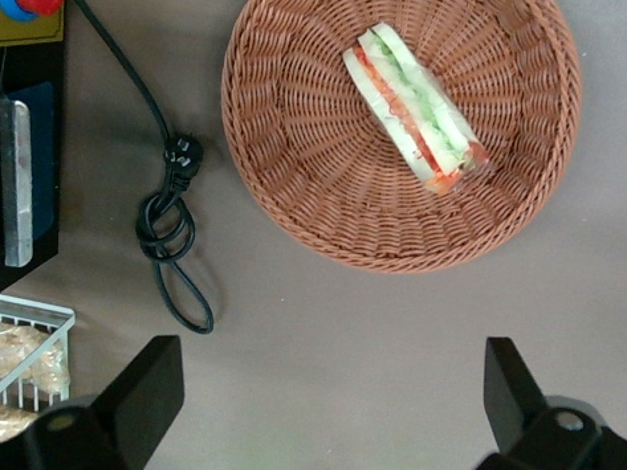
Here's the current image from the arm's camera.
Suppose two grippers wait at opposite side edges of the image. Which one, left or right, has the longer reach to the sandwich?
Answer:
left
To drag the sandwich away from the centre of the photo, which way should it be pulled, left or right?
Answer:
right
